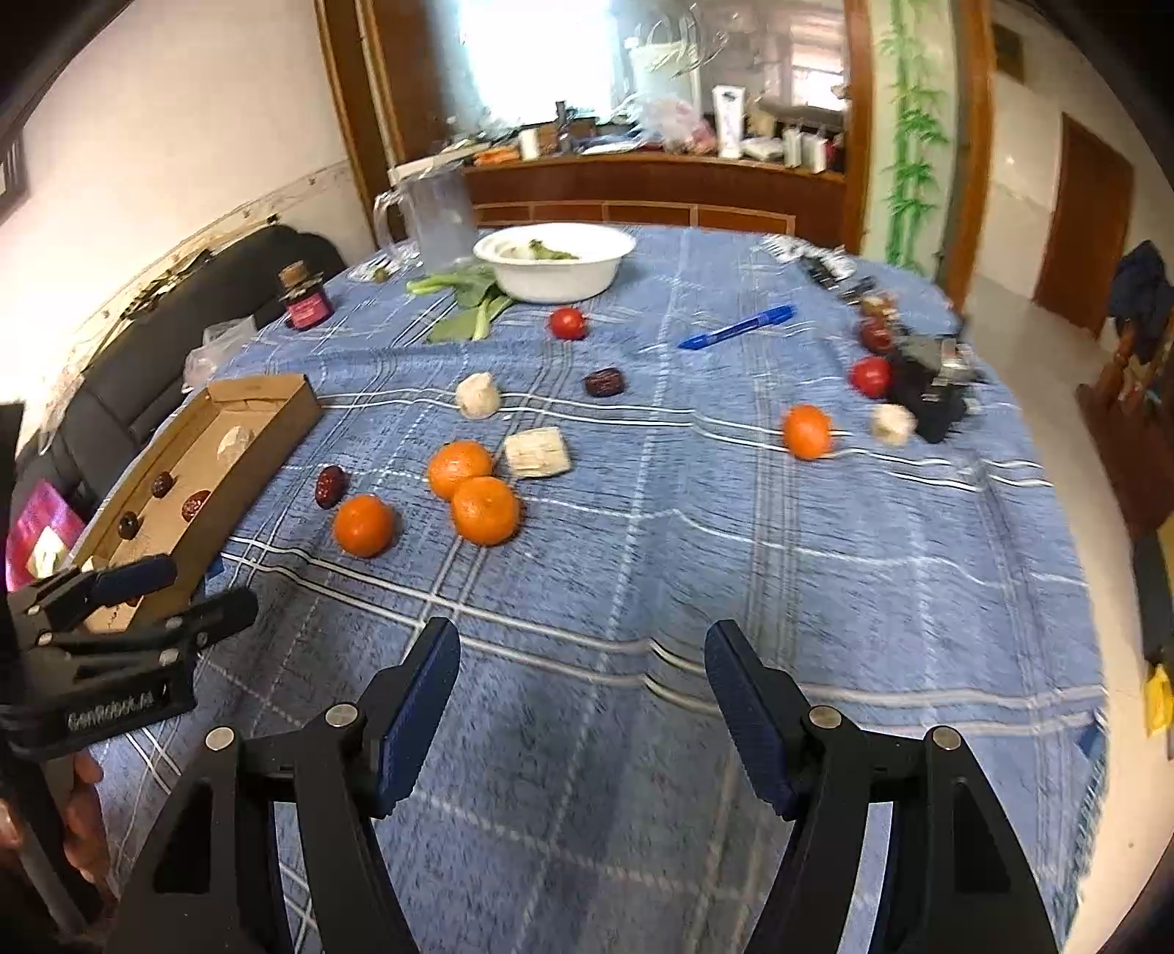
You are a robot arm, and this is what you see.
**If this photo were flipped top-to-bottom, which side of the blue pen at (784, 312) would the tomato at (569, 323) be on: right or left?**
left

**Turn the image a quarter turn counterclockwise. Which of the tangerine at (486, 511) or the blue pen at (784, 312) would then be further left?**
the blue pen

**If the image is split into two equal columns numbered 0 and 1 from the left, which holds the blue pen at (784, 312), column 1 or column 0?**
column 1

